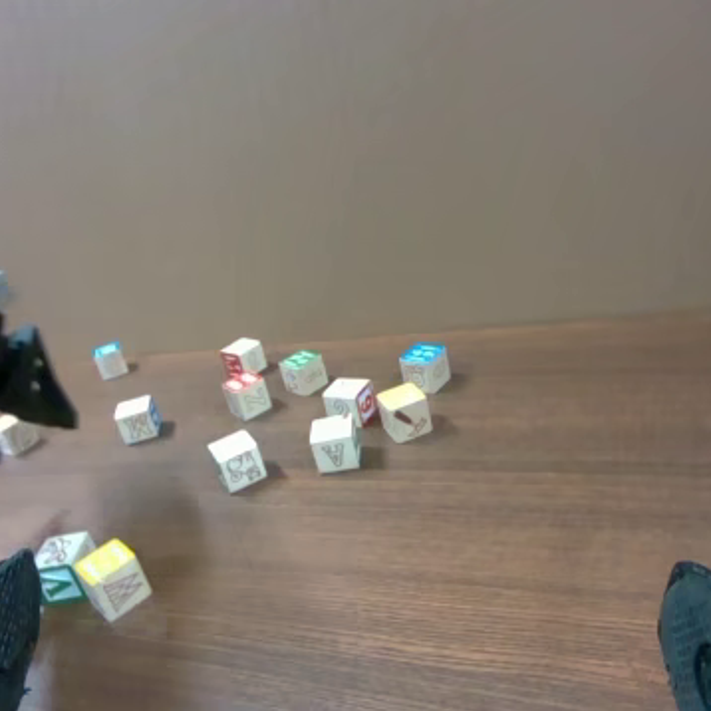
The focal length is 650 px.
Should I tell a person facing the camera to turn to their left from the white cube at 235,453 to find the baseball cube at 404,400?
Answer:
yes
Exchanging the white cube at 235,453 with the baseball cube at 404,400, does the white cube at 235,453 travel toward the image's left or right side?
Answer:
right
